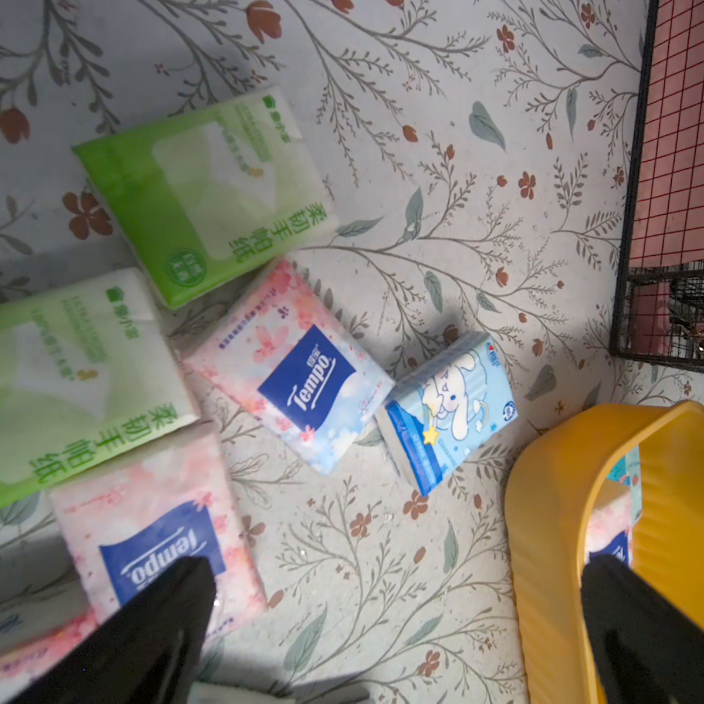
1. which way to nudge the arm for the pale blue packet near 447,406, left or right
Pretty sure it's right.
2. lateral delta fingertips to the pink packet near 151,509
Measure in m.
It comes to 0.081 m to the left.
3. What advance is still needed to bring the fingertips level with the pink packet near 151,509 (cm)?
Estimated 3.4 cm.
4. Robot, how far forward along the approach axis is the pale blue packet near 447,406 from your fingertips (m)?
0.103 m from the fingertips.
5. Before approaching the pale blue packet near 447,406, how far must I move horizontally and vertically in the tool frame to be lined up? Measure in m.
Go 0.029 m to the right and 0.024 m down.
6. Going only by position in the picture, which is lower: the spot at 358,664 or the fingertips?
In the picture, the spot at 358,664 appears lower than the fingertips.
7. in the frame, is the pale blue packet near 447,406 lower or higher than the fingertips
The pale blue packet near 447,406 is higher in the frame.
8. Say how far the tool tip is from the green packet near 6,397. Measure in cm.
Roughly 11.8 cm.
